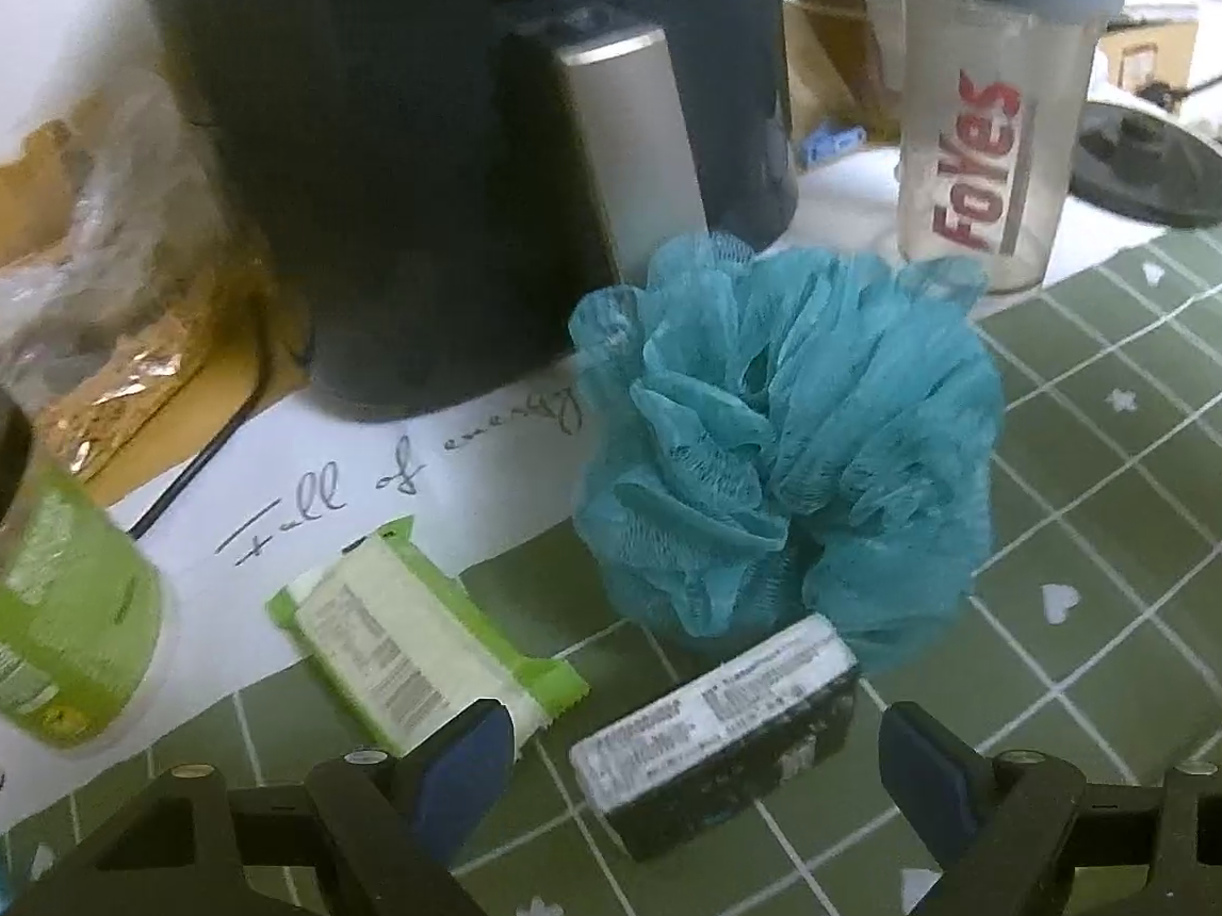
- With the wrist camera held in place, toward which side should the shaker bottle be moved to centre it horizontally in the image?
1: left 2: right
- 1
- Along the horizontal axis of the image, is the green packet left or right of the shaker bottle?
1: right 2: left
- 2
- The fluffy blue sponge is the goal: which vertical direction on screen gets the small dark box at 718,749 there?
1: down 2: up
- 2
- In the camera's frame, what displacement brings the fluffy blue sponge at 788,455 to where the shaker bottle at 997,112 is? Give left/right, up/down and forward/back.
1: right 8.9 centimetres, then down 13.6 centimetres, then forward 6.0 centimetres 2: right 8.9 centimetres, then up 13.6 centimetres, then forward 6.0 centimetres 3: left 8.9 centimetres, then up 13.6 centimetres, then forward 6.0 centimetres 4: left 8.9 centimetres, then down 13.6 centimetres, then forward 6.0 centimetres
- 2
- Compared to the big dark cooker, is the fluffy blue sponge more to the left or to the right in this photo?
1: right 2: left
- 1
